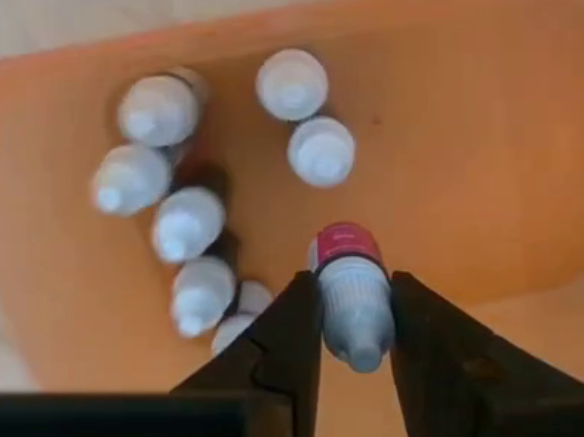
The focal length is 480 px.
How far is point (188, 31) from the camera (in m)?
0.145
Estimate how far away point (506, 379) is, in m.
0.062
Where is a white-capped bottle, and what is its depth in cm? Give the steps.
Location: (292, 76)
Endpoints: (267, 60), (317, 110)
Apparent size = sqrt((317 - 267)**2 + (110 - 60)**2) = 71 px
Physical size ~ 1.8 cm
Distance from the camera = focal length * physical size / apparent size = 480 * 1.8 / 71 = 12.2 cm
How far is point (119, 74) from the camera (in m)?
0.149
